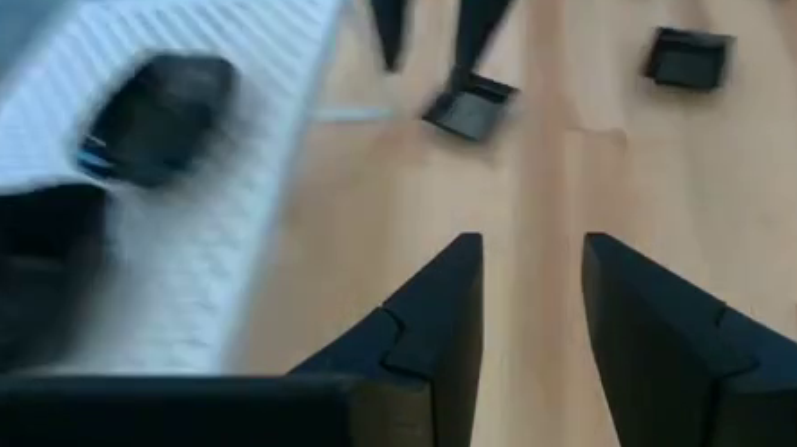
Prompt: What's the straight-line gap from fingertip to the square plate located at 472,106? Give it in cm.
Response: 38.2

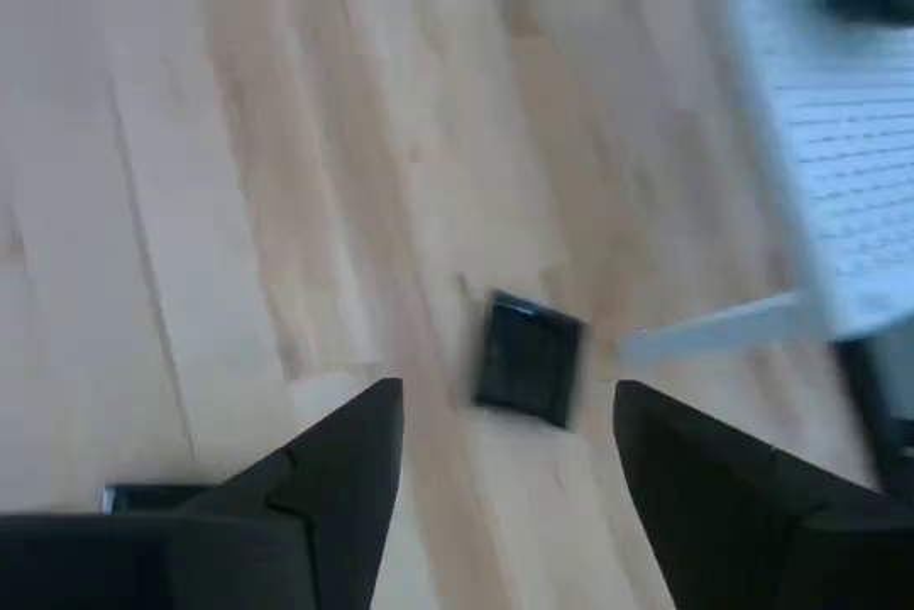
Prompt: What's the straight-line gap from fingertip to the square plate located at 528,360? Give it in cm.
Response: 19.3

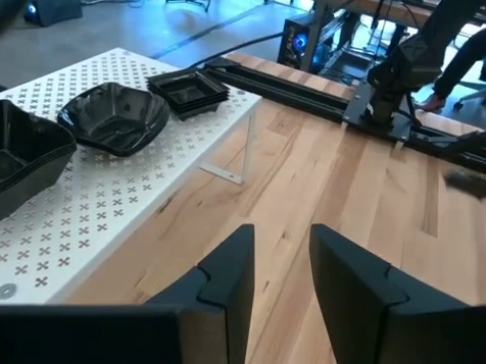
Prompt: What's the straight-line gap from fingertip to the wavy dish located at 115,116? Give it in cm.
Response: 25.8

